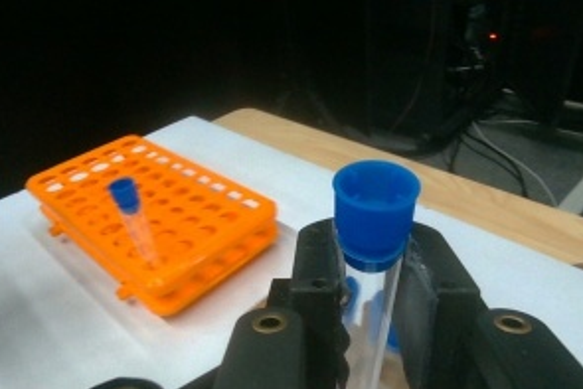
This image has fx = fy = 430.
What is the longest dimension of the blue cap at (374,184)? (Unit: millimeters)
about 19 millimeters
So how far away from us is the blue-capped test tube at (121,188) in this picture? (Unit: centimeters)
about 26.1 centimeters
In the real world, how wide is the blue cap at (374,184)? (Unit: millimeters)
about 13 millimeters
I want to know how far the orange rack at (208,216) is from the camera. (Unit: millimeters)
about 348 millimeters
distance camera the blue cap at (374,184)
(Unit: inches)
about 2.8 inches
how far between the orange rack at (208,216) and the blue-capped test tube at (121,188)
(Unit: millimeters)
about 94 millimeters
